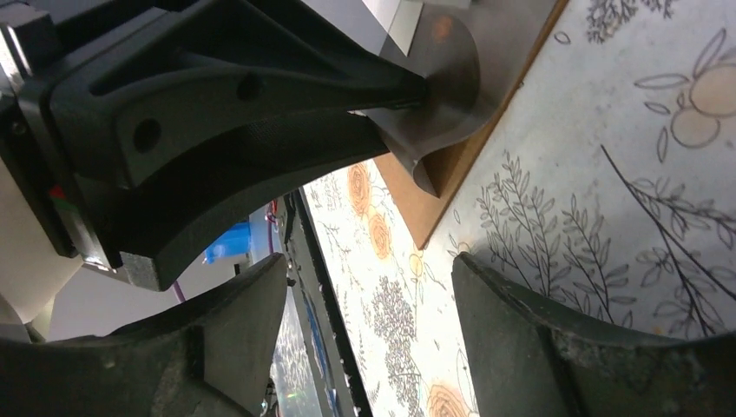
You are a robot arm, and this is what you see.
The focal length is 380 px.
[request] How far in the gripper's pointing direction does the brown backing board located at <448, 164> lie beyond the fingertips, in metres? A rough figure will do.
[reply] About 0.03 m.
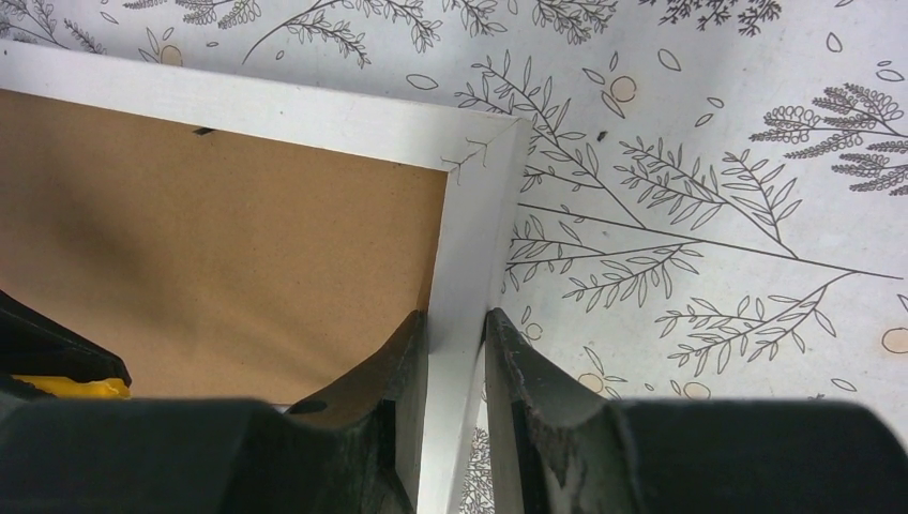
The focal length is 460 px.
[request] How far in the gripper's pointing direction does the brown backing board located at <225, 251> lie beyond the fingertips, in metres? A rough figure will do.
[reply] About 0.03 m.
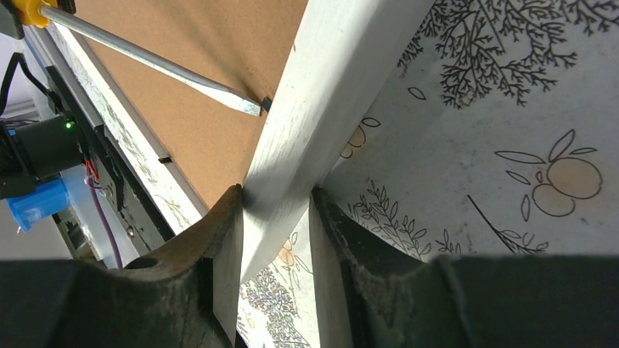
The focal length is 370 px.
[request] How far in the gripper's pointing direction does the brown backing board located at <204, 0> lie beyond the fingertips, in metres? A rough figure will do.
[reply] About 0.04 m.
